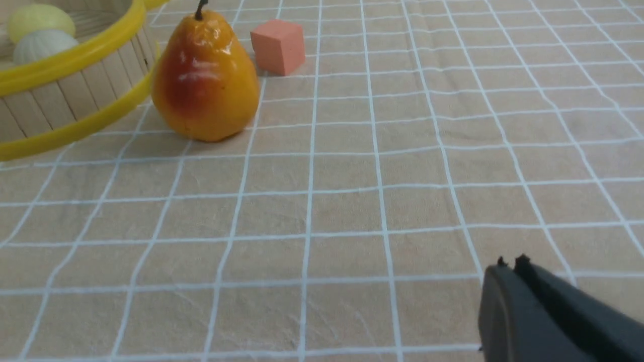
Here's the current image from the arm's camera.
> Is the spot at (140, 251) less than 10 cm from the camera?
1. Yes 2. No
2
> Is the spot at (618, 151) less than 24 cm from the camera?
1. No 2. Yes
1
> Is the spot at (67, 218) less than 66 cm from the camera?
1. Yes 2. No
1
